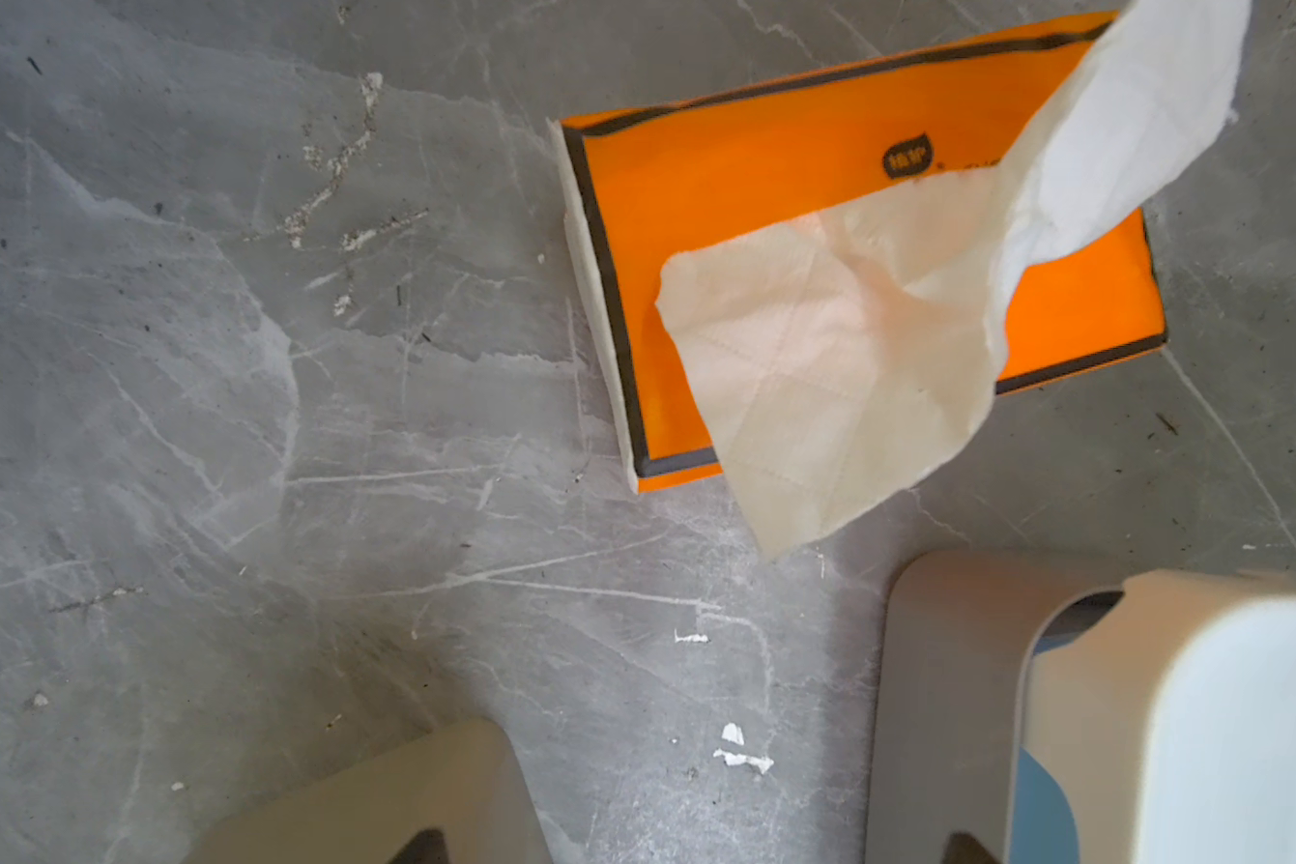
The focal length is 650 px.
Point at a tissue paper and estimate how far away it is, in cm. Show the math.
Position in the image: (830, 320)
Opposite edges: (706, 425), (1233, 89)
Size in the image = √((1233 - 706)² + (425 - 89)²) = 625 px
Real size ≈ 12.5 cm
Depth = focal length × real size / size in the image = 650 × 12.5 / 625 = 13.0 cm
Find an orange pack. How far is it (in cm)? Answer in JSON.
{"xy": [682, 175], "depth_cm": 15.2}
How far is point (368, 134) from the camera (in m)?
0.218
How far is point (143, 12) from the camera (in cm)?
20.6
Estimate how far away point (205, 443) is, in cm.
21.7
